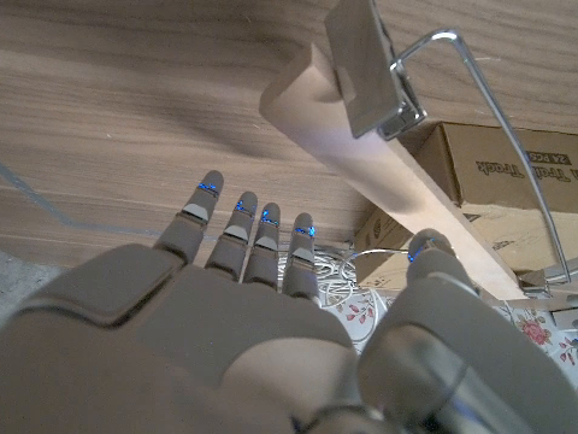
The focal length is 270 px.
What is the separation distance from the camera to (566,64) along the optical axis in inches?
6.82

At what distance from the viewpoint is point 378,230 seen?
0.29 metres

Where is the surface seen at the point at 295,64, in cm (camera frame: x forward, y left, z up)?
(10.2, -0.2, 5.2)

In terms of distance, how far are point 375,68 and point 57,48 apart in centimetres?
19.0

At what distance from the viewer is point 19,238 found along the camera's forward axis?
438 millimetres

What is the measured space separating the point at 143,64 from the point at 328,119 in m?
0.14

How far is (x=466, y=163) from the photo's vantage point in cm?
19.3

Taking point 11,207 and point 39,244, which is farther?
point 39,244

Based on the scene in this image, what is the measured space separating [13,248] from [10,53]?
0.51 meters

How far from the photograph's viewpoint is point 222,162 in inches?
9.92

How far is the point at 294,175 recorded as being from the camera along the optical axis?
0.27 meters

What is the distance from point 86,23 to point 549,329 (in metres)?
1.04

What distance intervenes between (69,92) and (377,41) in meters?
0.21

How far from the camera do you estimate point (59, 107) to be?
0.20 metres

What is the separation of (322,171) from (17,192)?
363mm

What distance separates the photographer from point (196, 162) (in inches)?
9.94

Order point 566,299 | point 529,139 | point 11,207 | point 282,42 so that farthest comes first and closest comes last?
point 566,299, point 11,207, point 529,139, point 282,42

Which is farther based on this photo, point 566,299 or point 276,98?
point 566,299

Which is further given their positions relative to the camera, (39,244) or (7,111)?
(39,244)

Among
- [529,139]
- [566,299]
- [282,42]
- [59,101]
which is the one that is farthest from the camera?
[566,299]

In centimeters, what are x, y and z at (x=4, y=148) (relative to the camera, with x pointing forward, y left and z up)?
(24.1, 26.9, 5.9)

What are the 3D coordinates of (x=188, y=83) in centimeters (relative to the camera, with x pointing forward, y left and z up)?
(18.2, 6.9, 8.3)

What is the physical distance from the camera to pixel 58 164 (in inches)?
10.19
